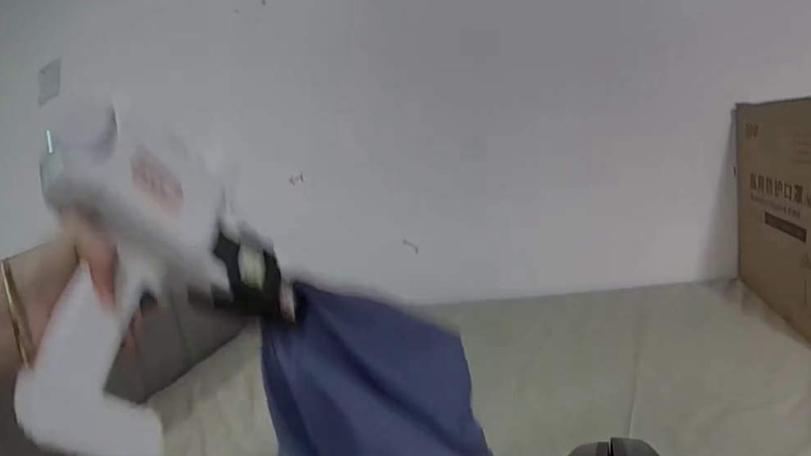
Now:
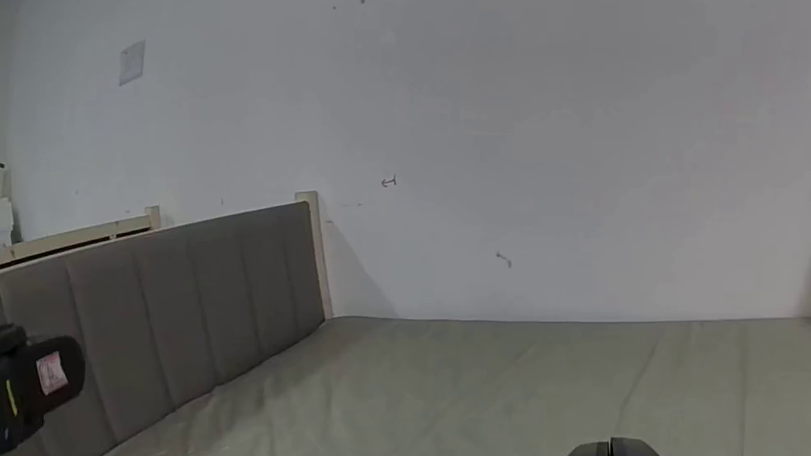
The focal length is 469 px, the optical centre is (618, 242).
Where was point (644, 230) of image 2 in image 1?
[542, 207]
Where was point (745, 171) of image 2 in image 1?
[636, 143]
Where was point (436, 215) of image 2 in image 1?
[343, 207]
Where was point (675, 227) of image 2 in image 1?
[572, 202]
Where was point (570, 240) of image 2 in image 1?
[471, 222]
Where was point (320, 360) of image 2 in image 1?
[244, 359]
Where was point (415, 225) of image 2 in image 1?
[325, 219]
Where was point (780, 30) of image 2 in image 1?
[667, 4]
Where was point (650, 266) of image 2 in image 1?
[550, 241]
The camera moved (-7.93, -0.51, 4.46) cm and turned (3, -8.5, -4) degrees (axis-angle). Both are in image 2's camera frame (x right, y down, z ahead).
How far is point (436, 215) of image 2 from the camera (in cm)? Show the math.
In image 1: (343, 207)
Lens distortion: too large to triangulate
Depth by eye ≈ 122.3 cm
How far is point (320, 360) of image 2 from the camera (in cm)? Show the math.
In image 1: (244, 359)
Lens distortion: too large to triangulate
Depth by eye ≈ 93.3 cm
